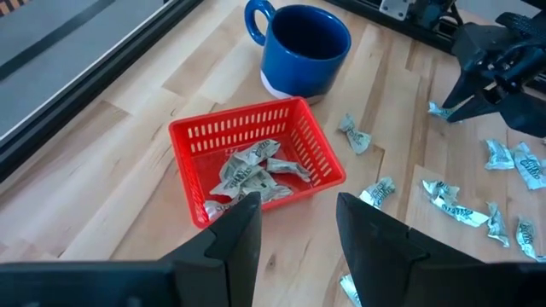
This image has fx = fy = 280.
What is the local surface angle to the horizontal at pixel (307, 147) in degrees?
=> 79
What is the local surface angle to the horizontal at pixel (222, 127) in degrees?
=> 81
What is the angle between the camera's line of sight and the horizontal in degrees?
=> 59
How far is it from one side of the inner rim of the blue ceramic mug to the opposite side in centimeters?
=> 9.4
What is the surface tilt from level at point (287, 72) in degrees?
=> 90
